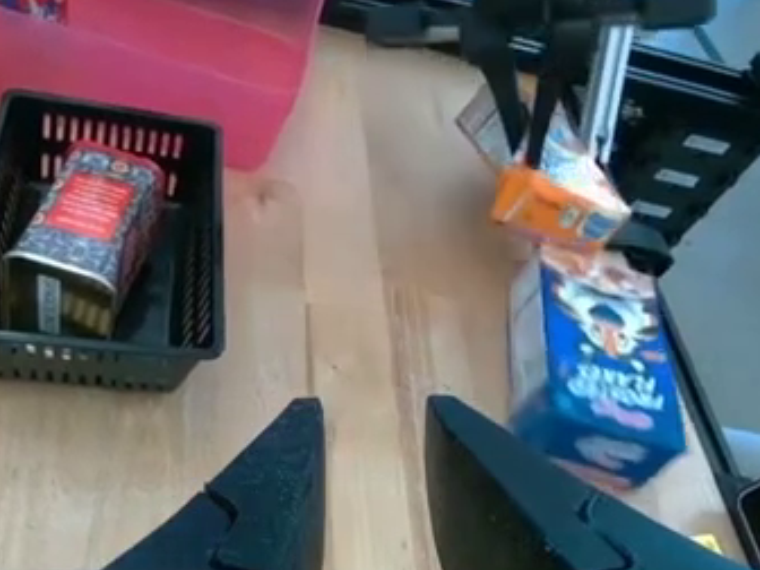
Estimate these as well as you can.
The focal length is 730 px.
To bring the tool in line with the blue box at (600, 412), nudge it right.
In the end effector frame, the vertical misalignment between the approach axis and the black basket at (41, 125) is 1.0 cm up.
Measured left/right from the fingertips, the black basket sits 14.4 cm left.
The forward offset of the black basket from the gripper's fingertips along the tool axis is 28.2 cm.
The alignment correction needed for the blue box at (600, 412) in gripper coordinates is 13.2 cm right and 11.7 cm down.
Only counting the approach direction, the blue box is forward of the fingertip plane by 21.4 cm.
